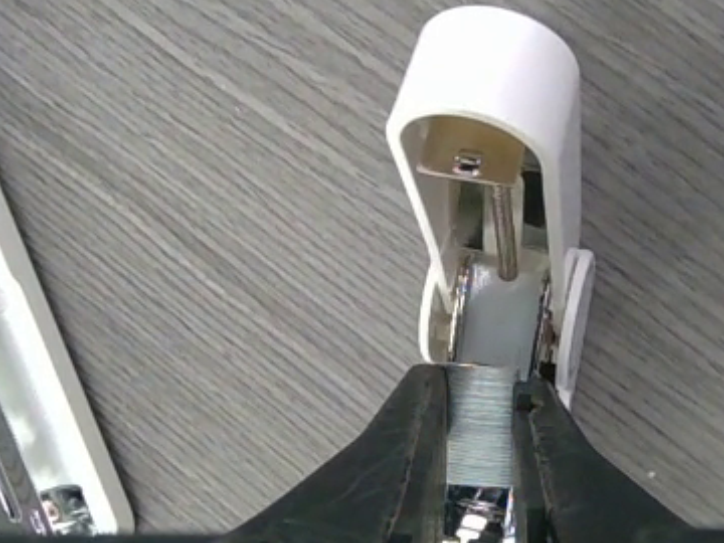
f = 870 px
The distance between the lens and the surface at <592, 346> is 17 centimetres.
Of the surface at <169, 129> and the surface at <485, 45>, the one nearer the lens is the surface at <485, 45>.
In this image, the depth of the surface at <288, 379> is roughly 19 centimetres.
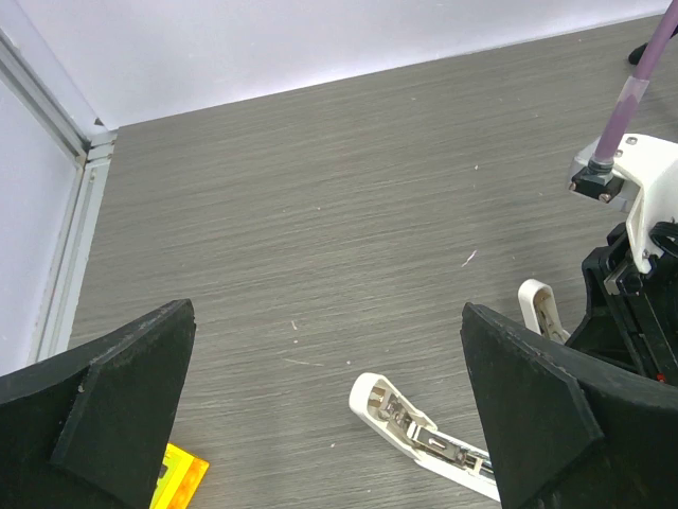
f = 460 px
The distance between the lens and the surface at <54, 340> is 50 centimetres.
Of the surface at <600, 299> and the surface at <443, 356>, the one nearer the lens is the surface at <600, 299>.
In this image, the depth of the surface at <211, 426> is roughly 41 centimetres.
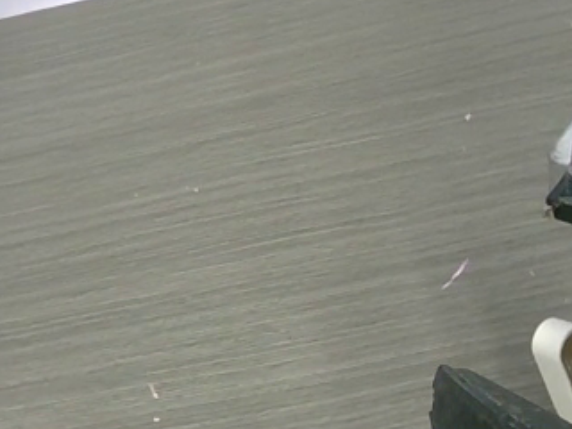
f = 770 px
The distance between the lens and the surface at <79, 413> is 43 centimetres.
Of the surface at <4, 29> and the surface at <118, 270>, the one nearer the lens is the surface at <118, 270>.
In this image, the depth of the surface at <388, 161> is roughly 51 centimetres.
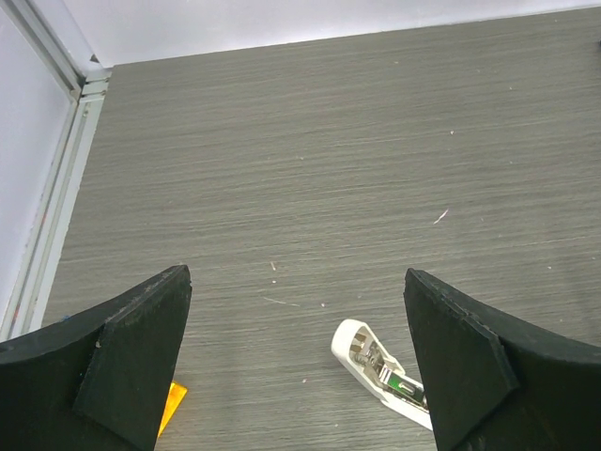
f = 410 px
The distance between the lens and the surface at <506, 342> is 8 centimetres.
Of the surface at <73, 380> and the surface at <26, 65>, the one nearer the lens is the surface at <73, 380>.
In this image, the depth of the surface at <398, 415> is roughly 34 centimetres.
